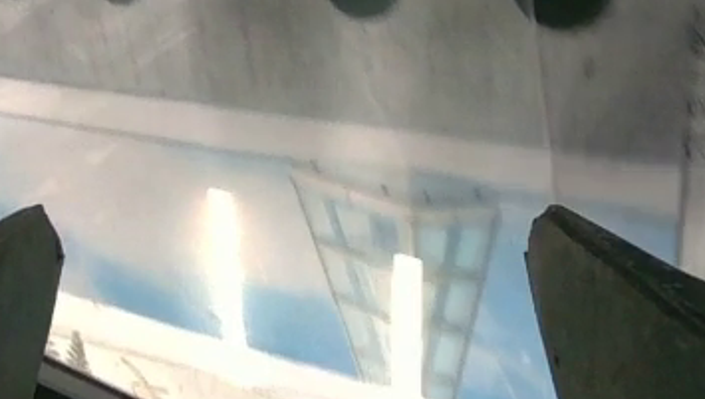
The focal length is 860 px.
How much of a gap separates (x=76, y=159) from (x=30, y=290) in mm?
97

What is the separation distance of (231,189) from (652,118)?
3.80 inches

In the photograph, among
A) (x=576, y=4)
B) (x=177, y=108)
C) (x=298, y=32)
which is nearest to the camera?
(x=576, y=4)

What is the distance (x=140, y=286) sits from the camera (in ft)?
0.78

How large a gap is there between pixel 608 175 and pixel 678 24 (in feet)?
0.10

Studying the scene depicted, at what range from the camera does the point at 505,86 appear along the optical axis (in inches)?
6.08

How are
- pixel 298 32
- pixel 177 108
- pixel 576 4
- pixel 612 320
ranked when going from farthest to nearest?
pixel 177 108
pixel 298 32
pixel 576 4
pixel 612 320

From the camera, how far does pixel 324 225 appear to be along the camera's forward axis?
194mm

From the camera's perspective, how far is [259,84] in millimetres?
180

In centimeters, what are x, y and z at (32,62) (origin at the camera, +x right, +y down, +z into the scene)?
(-8.1, -3.5, 21.0)

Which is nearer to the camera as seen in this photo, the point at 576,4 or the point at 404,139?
the point at 576,4

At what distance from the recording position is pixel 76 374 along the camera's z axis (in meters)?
0.29

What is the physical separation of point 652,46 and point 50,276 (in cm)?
10.5

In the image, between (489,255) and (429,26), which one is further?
(489,255)

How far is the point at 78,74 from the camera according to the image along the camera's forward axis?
0.20 meters

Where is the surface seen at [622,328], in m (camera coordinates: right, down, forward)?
(0.033, 0.016, 0.109)

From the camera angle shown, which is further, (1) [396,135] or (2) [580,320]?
(1) [396,135]

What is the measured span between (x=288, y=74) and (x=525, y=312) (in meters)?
0.07

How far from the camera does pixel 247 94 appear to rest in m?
0.18

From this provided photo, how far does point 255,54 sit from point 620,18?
0.07 metres

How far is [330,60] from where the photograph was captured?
16.8 cm

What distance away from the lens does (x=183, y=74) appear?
0.19 meters

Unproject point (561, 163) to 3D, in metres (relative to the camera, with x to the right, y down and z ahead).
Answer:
(0.037, -0.007, 0.158)
